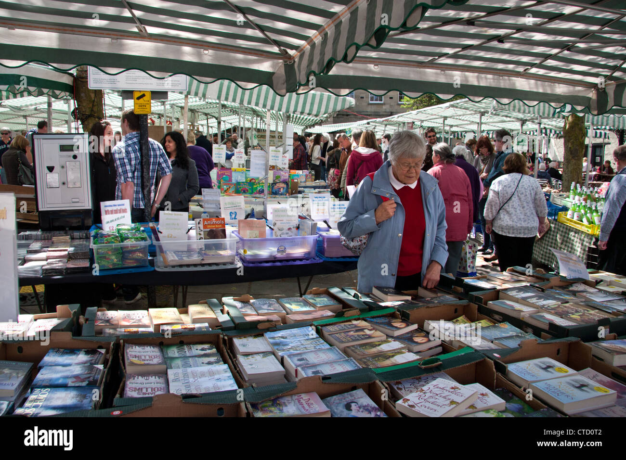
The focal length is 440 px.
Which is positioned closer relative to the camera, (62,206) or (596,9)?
(596,9)

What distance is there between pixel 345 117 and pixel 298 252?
40148 mm

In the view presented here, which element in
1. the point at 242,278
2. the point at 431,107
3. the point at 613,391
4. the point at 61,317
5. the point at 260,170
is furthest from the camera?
the point at 431,107

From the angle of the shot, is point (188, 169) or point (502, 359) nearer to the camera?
point (502, 359)

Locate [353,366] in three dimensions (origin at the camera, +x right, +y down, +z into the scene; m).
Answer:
(0.17, 0.57, 1.83)

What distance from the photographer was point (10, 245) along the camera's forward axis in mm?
2162

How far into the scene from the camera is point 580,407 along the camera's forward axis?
5.31 feet

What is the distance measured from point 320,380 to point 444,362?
0.54 m

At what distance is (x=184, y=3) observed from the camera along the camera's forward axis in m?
3.31

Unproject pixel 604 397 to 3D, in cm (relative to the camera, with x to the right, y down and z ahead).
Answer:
(110, 63, 166)

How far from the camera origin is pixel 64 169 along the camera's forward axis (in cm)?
409

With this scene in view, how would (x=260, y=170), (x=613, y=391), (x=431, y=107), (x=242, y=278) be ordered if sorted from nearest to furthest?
1. (x=613, y=391)
2. (x=242, y=278)
3. (x=260, y=170)
4. (x=431, y=107)

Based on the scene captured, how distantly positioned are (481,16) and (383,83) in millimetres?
1140

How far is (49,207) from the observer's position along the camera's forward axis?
411cm

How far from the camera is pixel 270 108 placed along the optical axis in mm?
10523

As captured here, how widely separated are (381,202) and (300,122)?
26.1 m

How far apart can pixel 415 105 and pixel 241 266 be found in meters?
29.6

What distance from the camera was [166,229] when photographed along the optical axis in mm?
3766

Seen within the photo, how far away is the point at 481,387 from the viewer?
1.69 m

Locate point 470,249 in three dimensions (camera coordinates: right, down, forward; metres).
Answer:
(1.89, 0.24, 5.32)

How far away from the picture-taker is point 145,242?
3.53 metres

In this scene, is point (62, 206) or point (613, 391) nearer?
point (613, 391)

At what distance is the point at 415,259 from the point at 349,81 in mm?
2146
